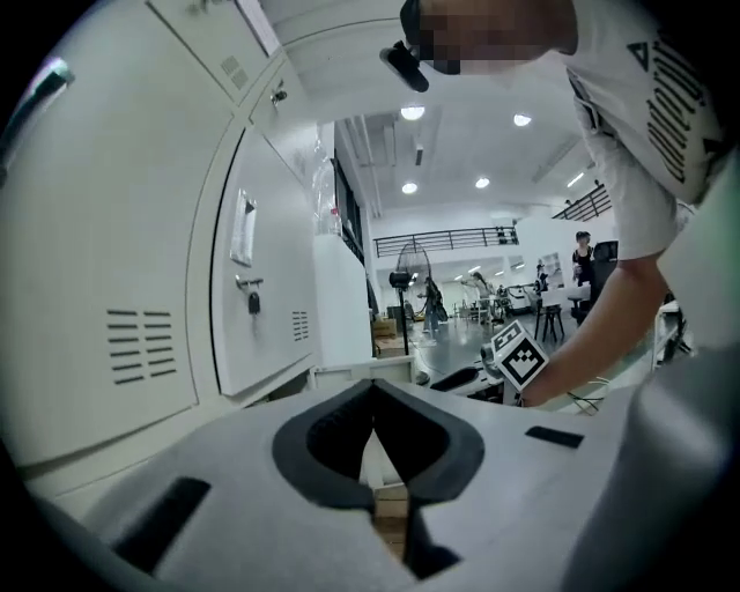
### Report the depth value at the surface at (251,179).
9.4 in

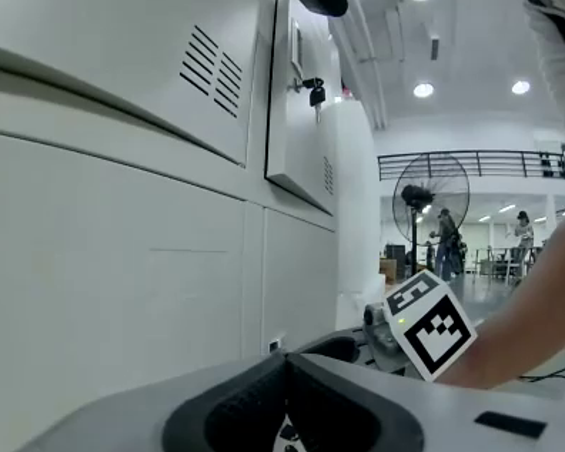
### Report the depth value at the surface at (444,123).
188.9 in

